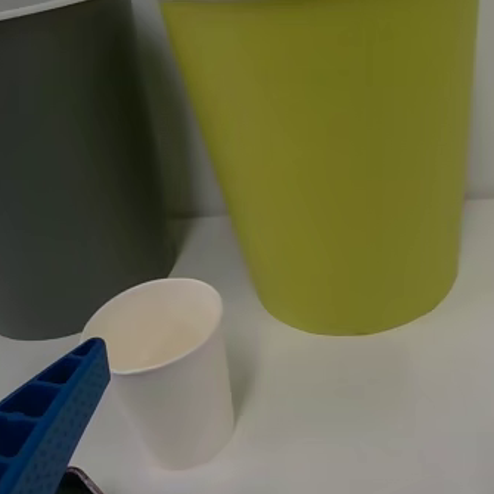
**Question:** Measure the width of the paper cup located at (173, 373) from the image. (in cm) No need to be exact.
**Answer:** 6

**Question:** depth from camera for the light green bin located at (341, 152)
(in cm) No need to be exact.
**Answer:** 32

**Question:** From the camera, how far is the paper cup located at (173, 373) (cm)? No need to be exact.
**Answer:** 27

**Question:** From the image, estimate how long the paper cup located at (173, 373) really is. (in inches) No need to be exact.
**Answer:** 4

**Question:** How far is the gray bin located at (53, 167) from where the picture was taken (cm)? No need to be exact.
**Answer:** 37

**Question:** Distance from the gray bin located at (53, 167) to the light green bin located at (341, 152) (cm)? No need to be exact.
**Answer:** 19

